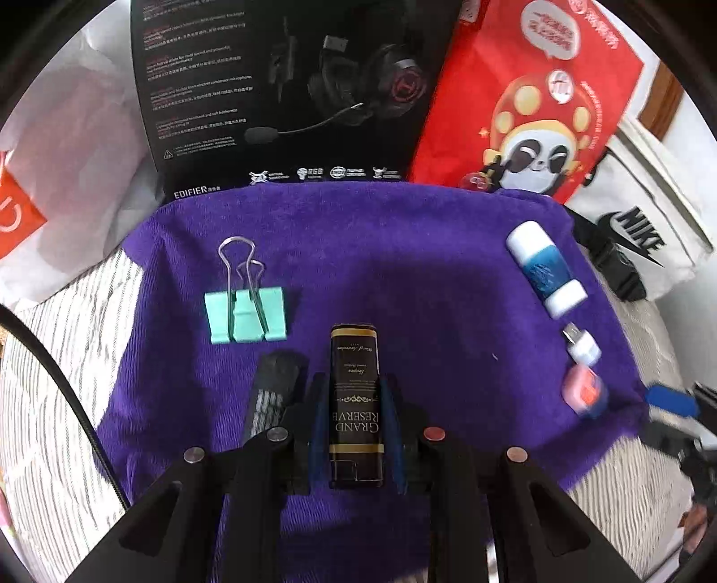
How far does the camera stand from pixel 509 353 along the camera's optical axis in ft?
0.522

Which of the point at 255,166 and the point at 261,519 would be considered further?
the point at 255,166

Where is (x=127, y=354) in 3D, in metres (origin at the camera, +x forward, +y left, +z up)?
(0.093, 0.104, -0.020)

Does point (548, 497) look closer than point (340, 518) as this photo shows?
Yes

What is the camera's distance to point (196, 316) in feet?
0.444

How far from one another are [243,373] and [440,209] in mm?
170

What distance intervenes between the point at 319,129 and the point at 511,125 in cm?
15.5

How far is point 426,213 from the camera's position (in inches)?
7.32

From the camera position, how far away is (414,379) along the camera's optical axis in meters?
0.143

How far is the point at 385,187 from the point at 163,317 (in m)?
0.156

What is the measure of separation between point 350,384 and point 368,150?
6.83 inches

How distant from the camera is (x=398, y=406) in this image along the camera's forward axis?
0.307ft

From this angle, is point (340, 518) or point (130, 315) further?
point (130, 315)

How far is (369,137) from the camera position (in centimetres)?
17.8

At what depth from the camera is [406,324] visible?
15.8cm

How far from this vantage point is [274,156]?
17.3cm

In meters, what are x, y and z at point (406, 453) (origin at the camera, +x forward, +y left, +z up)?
(0.072, -0.015, -0.041)

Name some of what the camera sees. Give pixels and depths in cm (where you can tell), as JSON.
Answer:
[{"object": "red panda-printed bag", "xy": [528, 99]}, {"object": "black headset box", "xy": [286, 90], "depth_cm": 13.1}]
